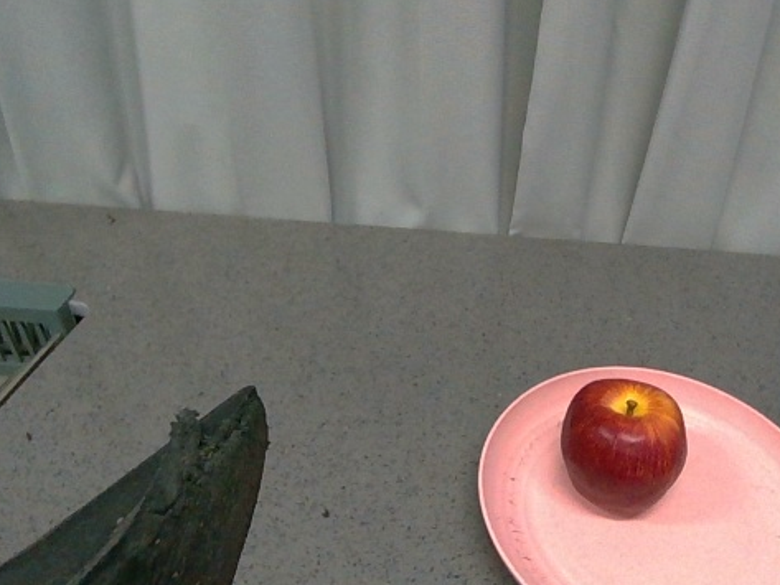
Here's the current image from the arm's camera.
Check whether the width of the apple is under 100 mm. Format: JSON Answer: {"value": true}
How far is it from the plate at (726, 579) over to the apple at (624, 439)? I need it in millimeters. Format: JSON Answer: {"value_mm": 104}
